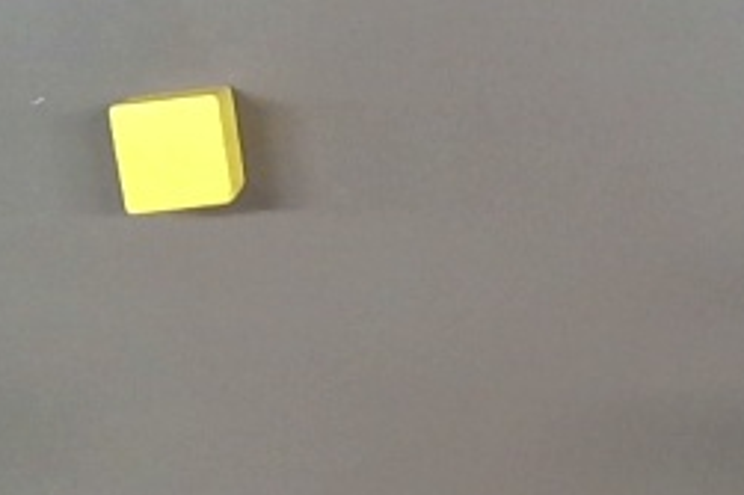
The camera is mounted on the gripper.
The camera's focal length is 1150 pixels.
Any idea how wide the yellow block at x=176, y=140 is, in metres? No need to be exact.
About 0.05 metres
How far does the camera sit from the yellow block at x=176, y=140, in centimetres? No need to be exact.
About 52 centimetres
